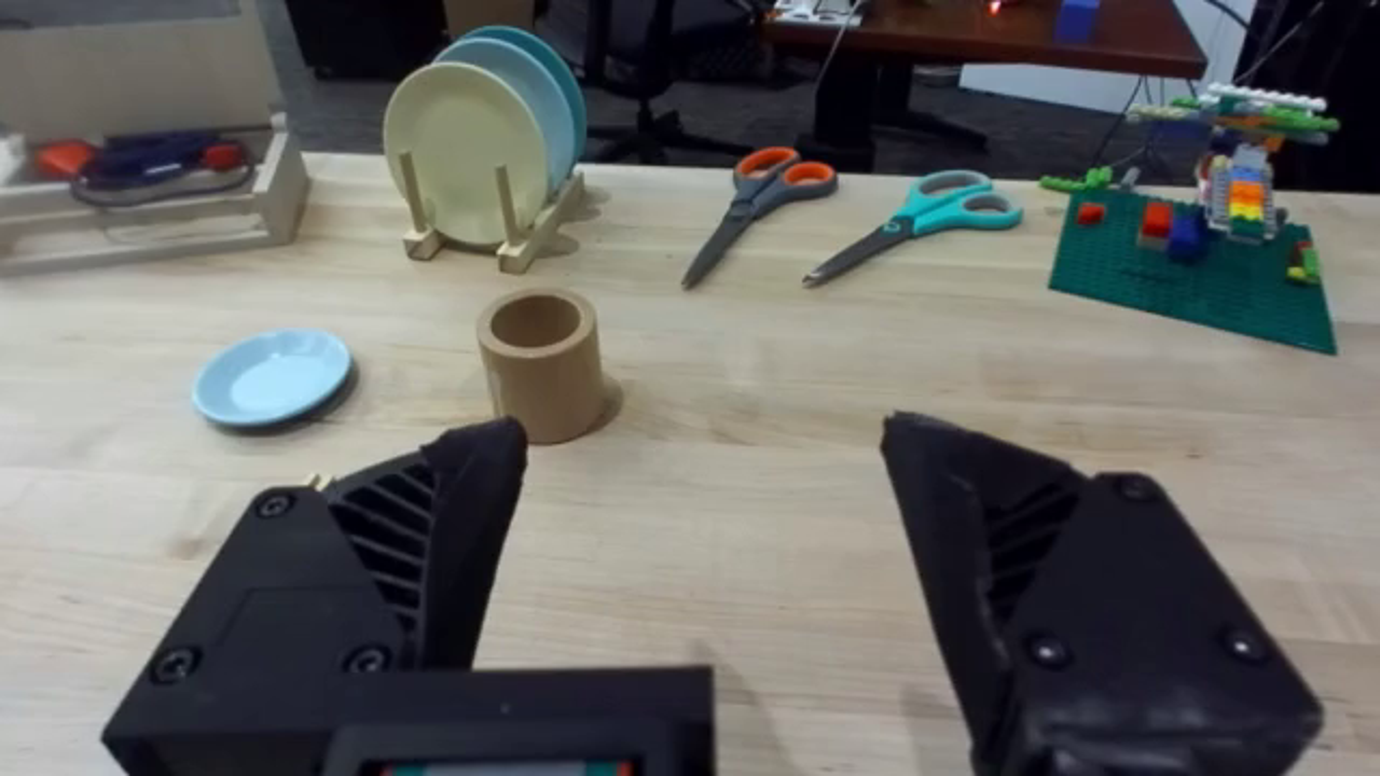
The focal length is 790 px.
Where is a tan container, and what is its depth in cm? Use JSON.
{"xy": [540, 326], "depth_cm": 41.2}
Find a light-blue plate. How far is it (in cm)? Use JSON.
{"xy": [270, 378], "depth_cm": 43.7}
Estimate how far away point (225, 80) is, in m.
0.573
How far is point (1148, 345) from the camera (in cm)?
46.6
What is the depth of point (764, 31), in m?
1.280
